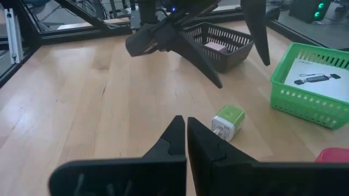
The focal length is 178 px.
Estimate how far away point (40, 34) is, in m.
0.54
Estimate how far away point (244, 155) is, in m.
0.06
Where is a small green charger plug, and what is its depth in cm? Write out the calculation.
Position in the image: (228, 121)
Opposite edges: (218, 113), (239, 129)
Apparent size = sqrt((239 - 218)^2 + (129 - 113)^2) = 26 px
Physical size ≈ 3.5 cm
Distance from the camera = focal length * physical size / apparent size = 178 * 3.5 / 26 = 24.0 cm
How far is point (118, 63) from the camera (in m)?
0.43
